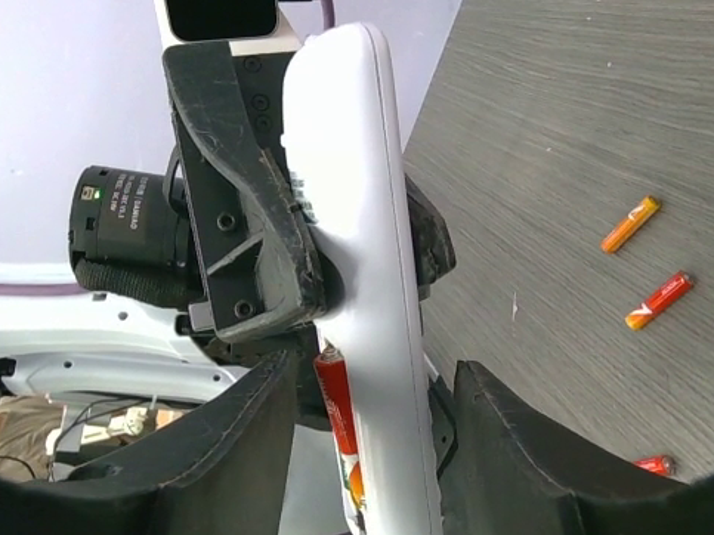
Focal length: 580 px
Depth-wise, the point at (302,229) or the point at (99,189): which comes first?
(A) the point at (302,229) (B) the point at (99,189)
A
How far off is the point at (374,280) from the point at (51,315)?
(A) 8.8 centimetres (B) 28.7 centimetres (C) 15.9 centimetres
B
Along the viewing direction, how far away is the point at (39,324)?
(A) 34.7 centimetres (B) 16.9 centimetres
A
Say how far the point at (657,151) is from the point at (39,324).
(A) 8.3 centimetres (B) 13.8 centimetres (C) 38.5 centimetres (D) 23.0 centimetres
C
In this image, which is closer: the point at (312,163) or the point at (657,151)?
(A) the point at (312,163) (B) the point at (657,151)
A
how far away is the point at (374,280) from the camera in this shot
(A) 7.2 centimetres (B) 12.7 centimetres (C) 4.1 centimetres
B
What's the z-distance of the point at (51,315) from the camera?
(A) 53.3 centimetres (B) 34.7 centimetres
B
